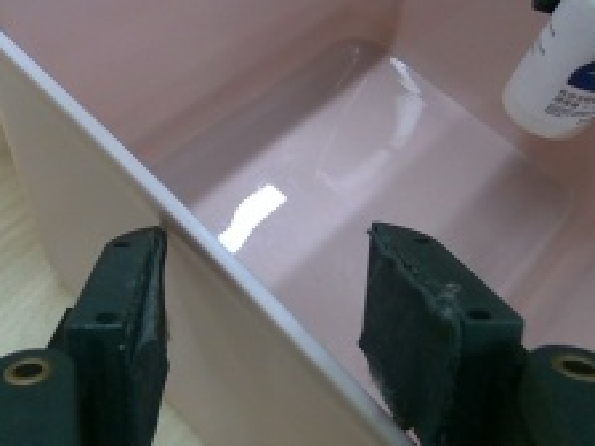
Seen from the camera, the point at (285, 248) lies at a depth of 23.9 cm.
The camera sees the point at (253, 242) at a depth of 23.6 cm.
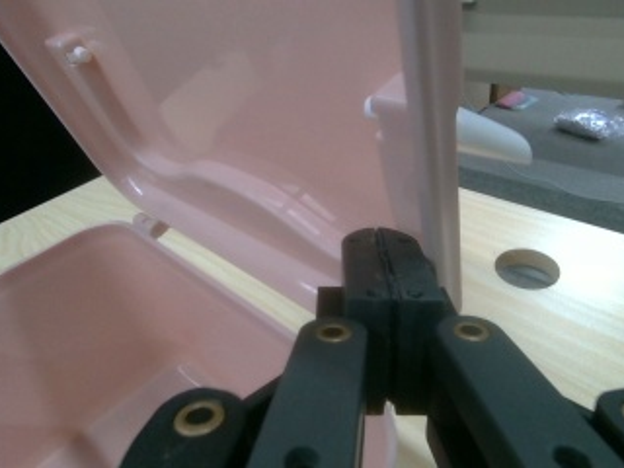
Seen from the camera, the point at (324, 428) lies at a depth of 5.1 cm.
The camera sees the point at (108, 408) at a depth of 29.2 cm.
